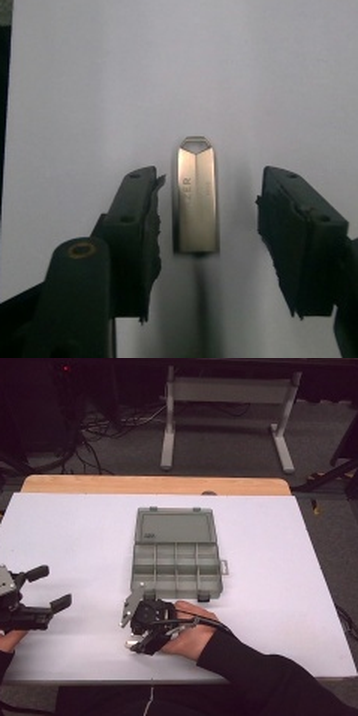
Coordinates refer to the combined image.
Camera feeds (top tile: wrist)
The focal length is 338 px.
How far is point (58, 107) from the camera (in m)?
0.12
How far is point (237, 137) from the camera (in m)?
0.12
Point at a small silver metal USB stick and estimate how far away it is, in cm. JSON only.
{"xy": [197, 199], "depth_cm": 11.1}
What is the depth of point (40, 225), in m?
0.11
